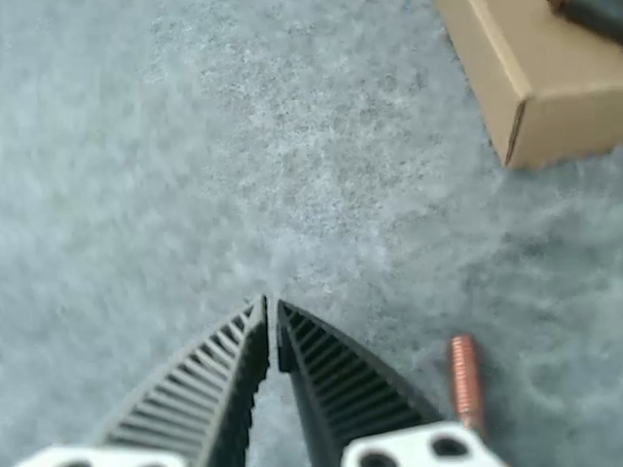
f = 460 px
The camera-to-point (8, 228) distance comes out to 21.1 centimeters.
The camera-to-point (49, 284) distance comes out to 19.3 centimeters.
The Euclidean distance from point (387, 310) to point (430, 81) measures 11.0 centimeters.
